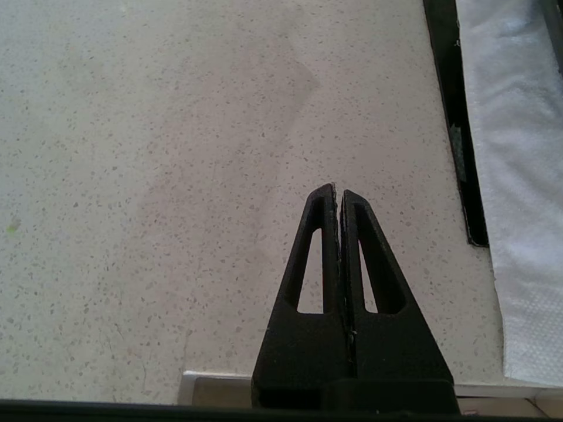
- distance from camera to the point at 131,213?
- Roughly 0.322 metres.
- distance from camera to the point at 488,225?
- Roughly 0.302 metres.
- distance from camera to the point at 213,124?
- Roughly 0.366 metres.
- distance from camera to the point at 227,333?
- Roughly 0.269 metres.
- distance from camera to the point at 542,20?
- Roughly 0.390 metres.
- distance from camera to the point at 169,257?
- Roughly 0.300 metres.
